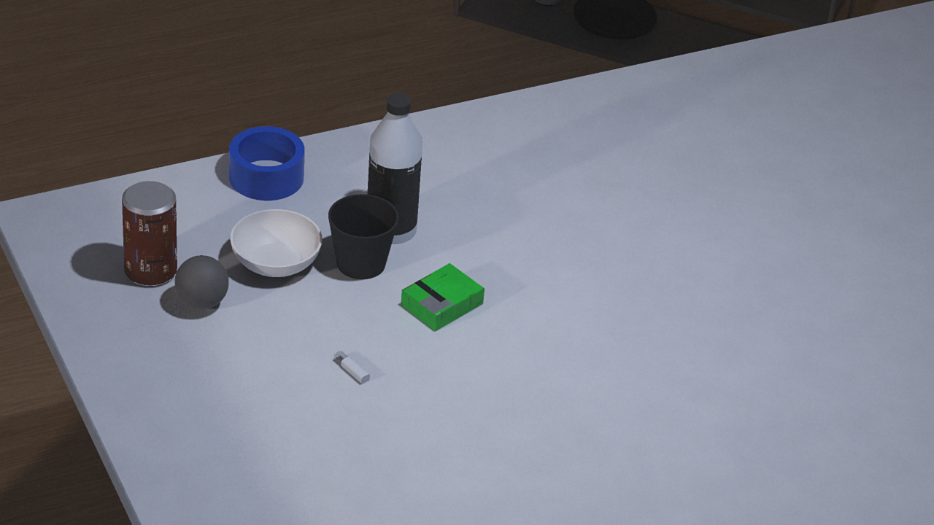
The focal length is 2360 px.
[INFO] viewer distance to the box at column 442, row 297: 9.6 ft
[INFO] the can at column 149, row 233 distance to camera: 9.5 ft
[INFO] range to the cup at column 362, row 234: 9.9 ft
